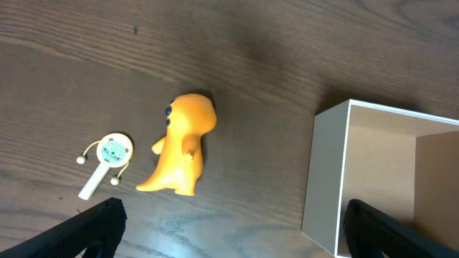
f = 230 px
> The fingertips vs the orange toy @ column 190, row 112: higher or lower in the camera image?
Lower
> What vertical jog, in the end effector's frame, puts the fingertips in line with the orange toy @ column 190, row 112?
Down by 4.3 cm
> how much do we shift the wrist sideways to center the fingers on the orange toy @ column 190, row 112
Left by 5.4 cm
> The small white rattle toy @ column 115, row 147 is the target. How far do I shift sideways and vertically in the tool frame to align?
Left by 17.1 cm, down by 10.2 cm
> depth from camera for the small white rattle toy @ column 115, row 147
34.2 cm
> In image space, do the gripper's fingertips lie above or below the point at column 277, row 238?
Above
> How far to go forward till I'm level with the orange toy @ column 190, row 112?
21.5 cm
